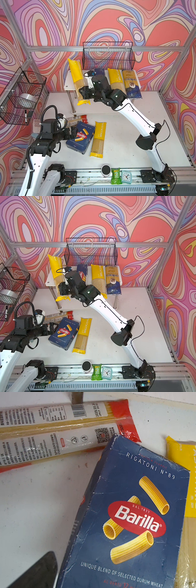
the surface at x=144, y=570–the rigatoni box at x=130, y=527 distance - 2.1 in
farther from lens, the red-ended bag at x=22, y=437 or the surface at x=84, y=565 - the red-ended bag at x=22, y=437
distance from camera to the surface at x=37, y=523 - 11.0 in
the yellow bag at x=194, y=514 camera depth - 11.1 in
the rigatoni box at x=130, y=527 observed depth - 8.7 in
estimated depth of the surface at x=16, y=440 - 10.2 in
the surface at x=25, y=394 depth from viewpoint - 11.9 in
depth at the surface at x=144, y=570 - 8.5 in
